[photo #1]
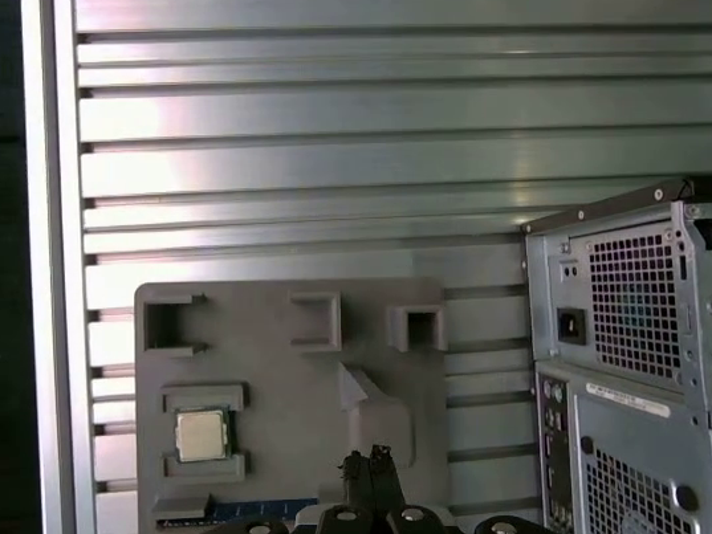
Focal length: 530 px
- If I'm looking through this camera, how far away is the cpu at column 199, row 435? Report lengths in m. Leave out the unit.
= 0.346
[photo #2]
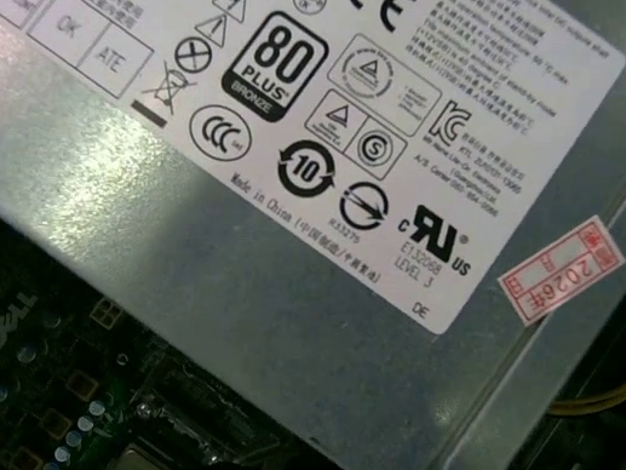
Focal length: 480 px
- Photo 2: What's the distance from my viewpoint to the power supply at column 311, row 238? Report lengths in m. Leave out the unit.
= 0.058
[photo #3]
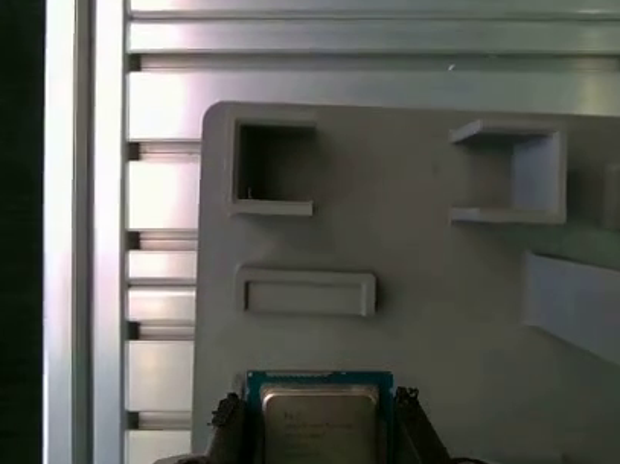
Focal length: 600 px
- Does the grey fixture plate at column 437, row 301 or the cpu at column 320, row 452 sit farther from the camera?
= grey fixture plate
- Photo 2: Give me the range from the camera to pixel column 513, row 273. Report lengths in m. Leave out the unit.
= 0.059
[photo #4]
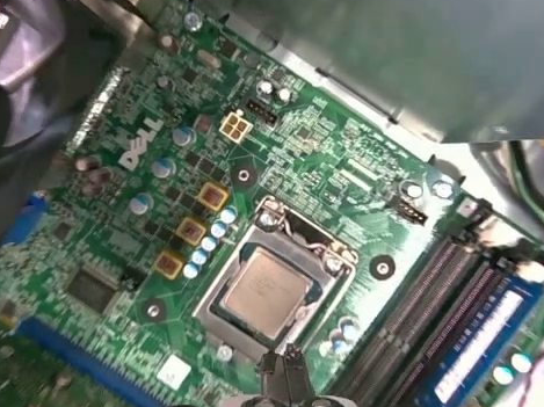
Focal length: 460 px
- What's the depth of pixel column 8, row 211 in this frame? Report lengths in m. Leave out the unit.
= 0.149
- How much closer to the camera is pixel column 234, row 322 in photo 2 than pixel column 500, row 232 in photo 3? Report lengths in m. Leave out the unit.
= 0.207
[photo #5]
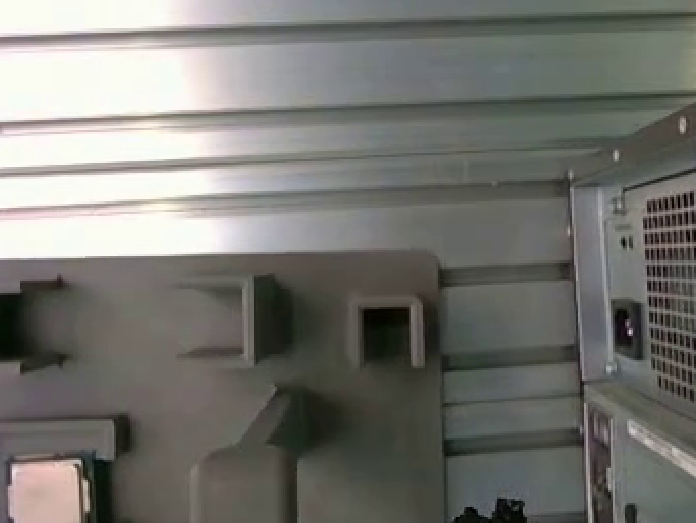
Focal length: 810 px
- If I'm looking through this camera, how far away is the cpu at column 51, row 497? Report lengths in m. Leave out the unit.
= 0.366
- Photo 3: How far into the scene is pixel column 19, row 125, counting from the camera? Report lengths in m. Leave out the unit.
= 1.085
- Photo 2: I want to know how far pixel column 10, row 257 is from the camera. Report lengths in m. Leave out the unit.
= 0.191
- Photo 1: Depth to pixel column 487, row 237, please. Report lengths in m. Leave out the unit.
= 0.397
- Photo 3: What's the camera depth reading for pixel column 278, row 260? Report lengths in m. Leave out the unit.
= 0.260
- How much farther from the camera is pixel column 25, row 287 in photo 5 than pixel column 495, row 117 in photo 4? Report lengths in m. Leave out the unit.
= 0.233
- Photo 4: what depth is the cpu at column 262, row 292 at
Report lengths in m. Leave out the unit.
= 0.203
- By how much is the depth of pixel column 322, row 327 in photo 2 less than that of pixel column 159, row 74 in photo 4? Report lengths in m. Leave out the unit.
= 0.140
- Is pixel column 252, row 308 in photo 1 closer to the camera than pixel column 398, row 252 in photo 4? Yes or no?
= no
